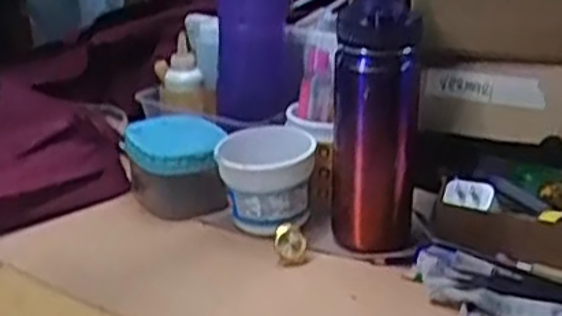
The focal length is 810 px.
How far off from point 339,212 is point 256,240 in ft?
0.264

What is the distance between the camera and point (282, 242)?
710 mm

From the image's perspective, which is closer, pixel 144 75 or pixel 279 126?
pixel 279 126

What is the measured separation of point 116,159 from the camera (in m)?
0.829

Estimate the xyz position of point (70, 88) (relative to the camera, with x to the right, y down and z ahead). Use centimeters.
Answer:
(-27.5, -9.1, 105.8)

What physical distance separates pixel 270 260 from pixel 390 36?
0.718 ft

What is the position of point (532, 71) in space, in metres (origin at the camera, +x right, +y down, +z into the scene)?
(0.205, -0.070, 0.667)

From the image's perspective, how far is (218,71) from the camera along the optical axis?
0.870 m

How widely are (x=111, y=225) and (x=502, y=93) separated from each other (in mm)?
380

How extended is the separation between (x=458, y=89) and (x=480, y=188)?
10.4 cm

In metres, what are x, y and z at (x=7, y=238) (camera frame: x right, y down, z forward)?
(-0.251, 0.074, 0.739)

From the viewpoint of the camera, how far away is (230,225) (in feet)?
2.513

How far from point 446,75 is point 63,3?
2.842ft

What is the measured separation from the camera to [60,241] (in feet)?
2.444

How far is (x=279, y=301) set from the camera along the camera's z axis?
660 millimetres

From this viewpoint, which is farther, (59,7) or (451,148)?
(59,7)

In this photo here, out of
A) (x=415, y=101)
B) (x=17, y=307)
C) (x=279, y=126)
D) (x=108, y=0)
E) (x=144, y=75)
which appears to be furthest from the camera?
(x=108, y=0)

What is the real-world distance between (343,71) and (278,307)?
20.0cm

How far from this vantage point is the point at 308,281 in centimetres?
68.6

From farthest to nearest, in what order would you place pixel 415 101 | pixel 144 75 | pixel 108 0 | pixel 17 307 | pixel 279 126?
1. pixel 108 0
2. pixel 144 75
3. pixel 279 126
4. pixel 415 101
5. pixel 17 307

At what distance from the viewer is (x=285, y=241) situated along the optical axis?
2.324ft

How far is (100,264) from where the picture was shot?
2.389 feet

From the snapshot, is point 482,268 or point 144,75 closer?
point 482,268
